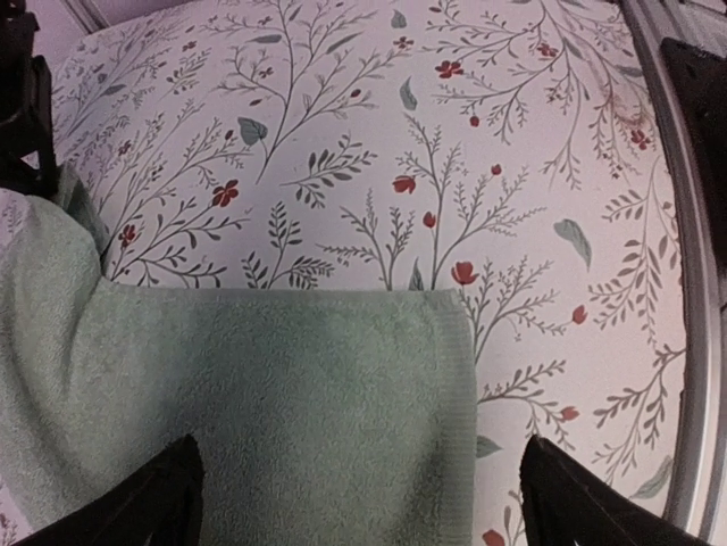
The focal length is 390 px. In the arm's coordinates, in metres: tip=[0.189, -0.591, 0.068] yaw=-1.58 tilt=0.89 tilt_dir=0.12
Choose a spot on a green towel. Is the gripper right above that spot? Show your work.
Green towel: pixel (274, 410)
Spot straight below the gripper: (384, 453)
Offset right in the picture: about -0.049 m
Offset up in the picture: about 0.019 m
Picture right, in the arm's axes = (cos(yaw), sin(yaw)) = (cos(-1.58), sin(-1.58)) = (-0.009, -1.000)
Picture up, in the arm's axes = (-sin(yaw), cos(yaw)) = (1.000, -0.009)
Move = offset right * picture right + offset up * picture up = -0.049 * (-0.009, -1.000) + 0.019 * (1.000, -0.009) = (0.019, 0.049) m
Target = tip + move = (0.189, -0.591) + (0.019, 0.049) = (0.208, -0.542) m
Length of the move = sqrt(0.019^2 + 0.049^2) = 0.053 m
Lined up (within 0.02 m)? 0.053 >= 0.02, so no
